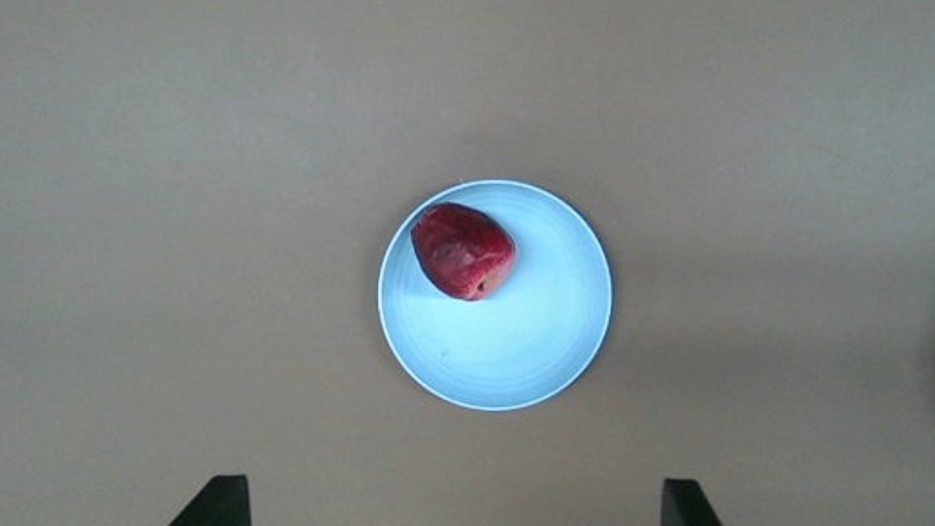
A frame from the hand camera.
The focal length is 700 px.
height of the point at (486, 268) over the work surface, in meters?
0.069 meters
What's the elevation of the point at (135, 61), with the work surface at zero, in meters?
0.000 meters
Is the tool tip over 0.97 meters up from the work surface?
No
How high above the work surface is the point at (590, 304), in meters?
0.017 meters
